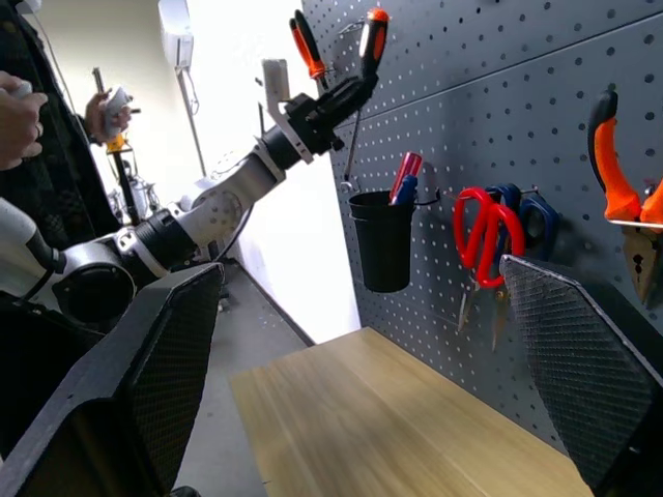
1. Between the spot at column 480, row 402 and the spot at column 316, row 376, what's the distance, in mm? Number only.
270
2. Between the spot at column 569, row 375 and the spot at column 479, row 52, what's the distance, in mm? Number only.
376
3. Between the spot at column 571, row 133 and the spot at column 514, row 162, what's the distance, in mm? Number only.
61
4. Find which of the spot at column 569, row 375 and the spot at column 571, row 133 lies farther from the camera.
spot at column 571, row 133
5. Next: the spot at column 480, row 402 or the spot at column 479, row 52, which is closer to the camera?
spot at column 479, row 52
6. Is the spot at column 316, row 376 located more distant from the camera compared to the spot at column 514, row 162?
yes
